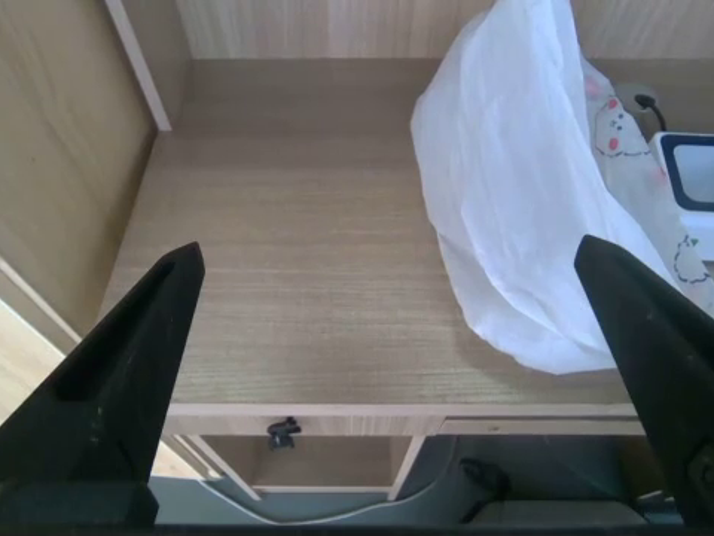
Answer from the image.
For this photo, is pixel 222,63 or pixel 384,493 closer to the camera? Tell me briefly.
It's pixel 222,63.
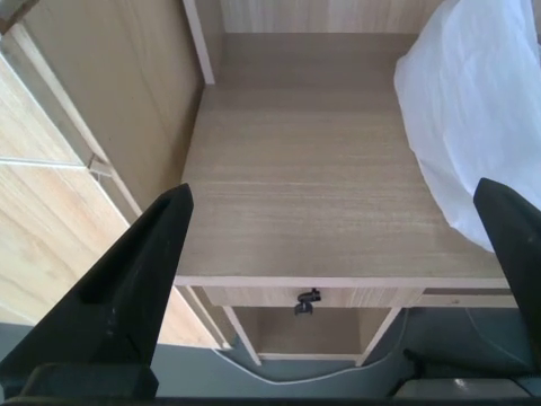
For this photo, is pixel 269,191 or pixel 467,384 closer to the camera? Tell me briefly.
It's pixel 269,191.
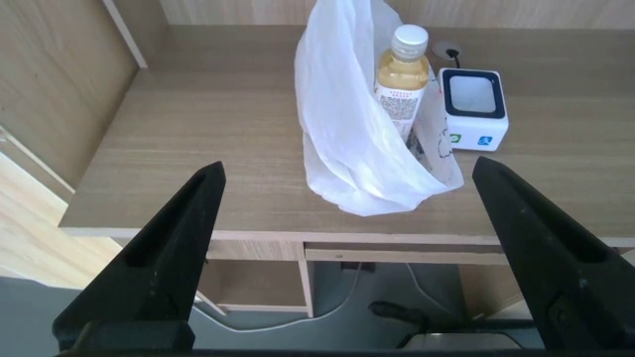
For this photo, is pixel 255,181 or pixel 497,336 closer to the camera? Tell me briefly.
It's pixel 255,181.
